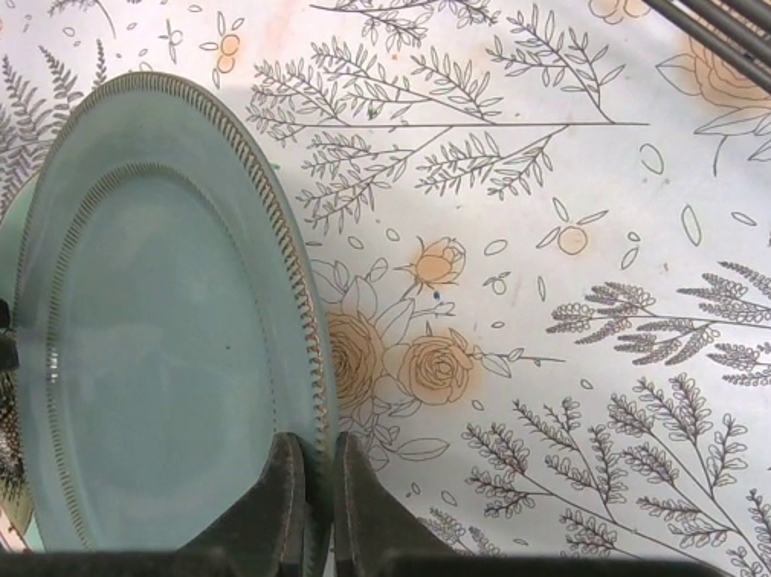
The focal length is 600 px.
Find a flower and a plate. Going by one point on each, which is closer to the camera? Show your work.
Flower: at (432, 367), depth ≈ 22.5 cm
Plate: at (168, 321), depth ≈ 20.3 cm
Depths: 20.3 < 22.5
Closer to the camera: plate
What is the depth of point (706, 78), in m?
0.182
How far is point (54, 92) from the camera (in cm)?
31.0
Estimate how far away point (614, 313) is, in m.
0.196
